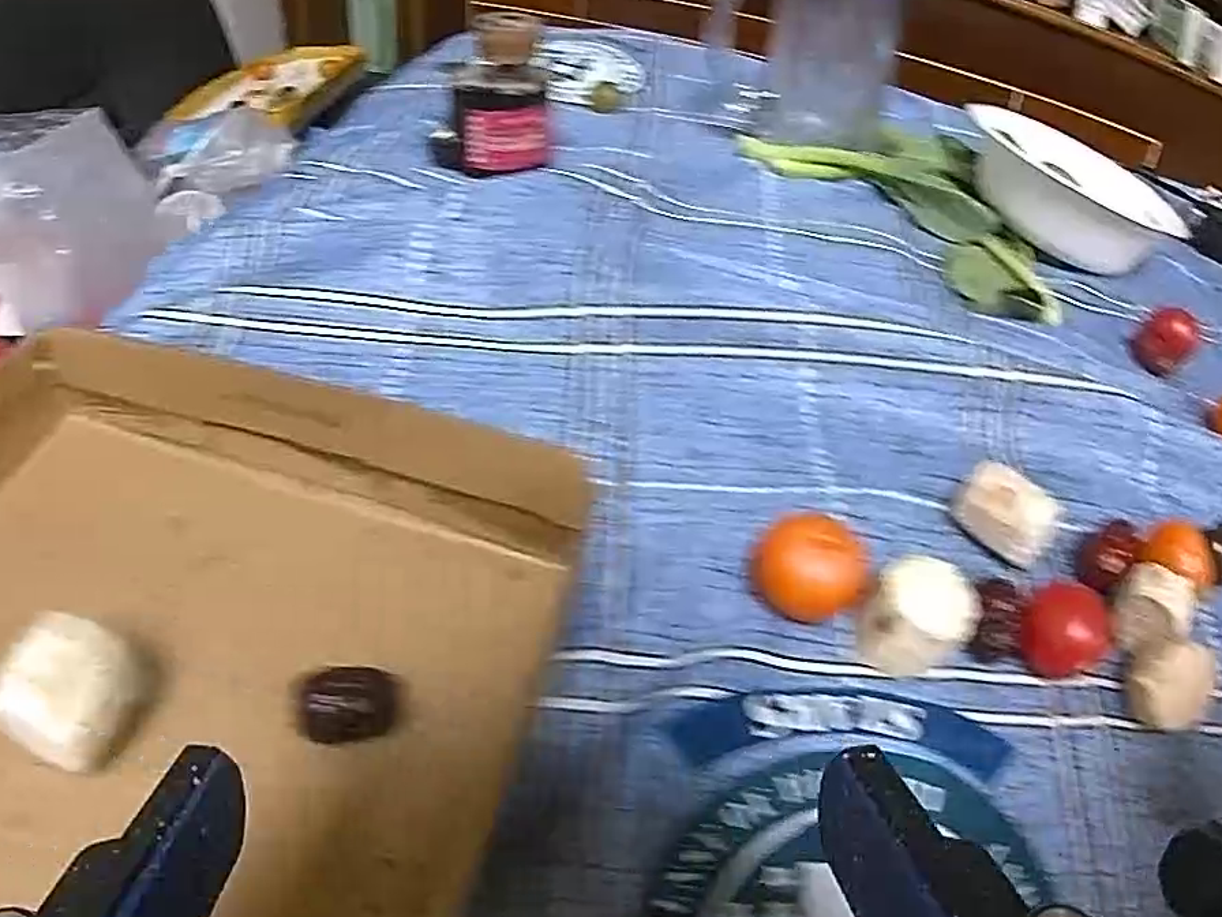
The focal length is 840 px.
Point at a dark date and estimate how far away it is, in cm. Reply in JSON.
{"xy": [349, 706], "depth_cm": 19.0}
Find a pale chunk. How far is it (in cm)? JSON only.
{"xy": [70, 692], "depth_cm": 16.7}
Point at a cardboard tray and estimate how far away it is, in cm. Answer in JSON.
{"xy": [319, 412], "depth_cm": 24.2}
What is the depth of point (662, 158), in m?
0.45
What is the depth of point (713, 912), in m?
0.18
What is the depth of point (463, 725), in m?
0.21
